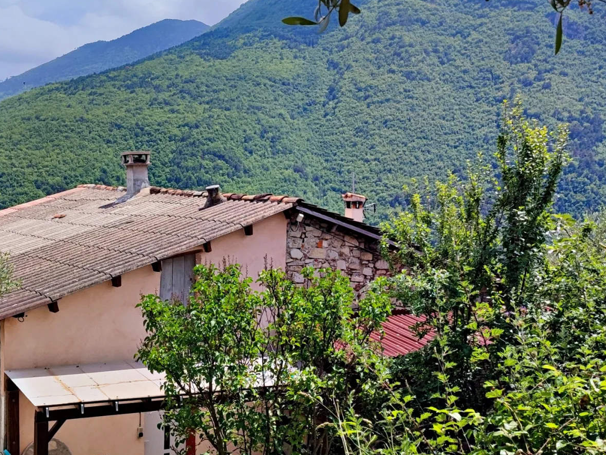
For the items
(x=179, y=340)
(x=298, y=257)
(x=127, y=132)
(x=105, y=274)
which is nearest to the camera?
(x=179, y=340)

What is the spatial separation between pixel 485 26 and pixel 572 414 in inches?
1980

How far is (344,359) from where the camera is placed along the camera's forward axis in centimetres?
726

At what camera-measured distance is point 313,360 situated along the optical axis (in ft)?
23.8

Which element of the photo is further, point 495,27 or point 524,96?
point 495,27

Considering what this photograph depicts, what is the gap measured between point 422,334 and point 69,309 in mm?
5493

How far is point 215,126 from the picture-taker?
37.1 metres

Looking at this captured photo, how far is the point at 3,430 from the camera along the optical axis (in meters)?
9.85

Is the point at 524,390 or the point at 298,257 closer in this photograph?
the point at 524,390

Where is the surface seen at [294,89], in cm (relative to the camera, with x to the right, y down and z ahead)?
(-63, -902, 4577)

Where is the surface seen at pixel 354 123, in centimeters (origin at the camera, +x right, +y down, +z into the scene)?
(291, -601, 4087)

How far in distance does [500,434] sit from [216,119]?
35649mm

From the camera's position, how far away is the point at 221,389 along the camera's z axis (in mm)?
7188

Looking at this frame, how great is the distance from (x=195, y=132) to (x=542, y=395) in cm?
3354

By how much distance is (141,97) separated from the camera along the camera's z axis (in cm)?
4013

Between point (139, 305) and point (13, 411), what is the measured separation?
11.9 feet

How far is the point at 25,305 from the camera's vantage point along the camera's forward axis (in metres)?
9.30

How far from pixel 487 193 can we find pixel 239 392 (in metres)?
3.70

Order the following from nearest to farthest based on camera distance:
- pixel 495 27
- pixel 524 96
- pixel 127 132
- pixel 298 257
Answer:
pixel 298 257
pixel 127 132
pixel 524 96
pixel 495 27

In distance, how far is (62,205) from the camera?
18391 millimetres

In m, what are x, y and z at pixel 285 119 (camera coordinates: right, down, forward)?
(-1.05, -6.34, 41.25)

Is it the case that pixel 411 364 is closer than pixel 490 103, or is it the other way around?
pixel 411 364

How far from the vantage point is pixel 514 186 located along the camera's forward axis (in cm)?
754
